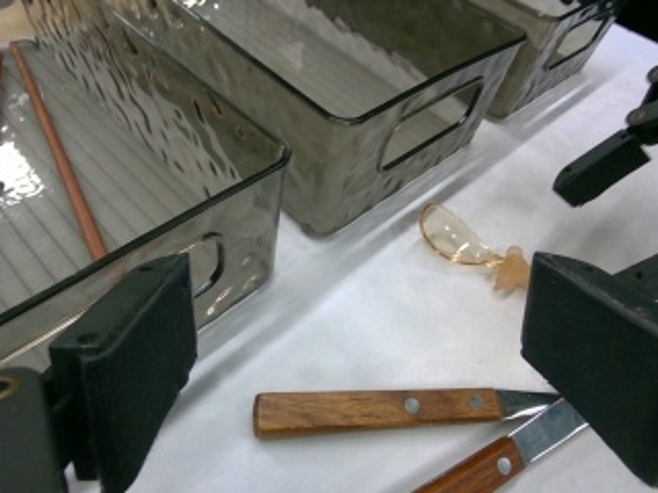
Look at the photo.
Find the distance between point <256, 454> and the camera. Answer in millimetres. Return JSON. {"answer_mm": 167}
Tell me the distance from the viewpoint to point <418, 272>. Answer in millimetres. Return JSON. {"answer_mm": 232}
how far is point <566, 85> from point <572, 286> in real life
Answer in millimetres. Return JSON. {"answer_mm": 362}
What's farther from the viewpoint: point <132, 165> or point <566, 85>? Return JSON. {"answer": "point <566, 85>"}
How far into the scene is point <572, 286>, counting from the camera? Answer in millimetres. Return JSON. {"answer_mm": 83}
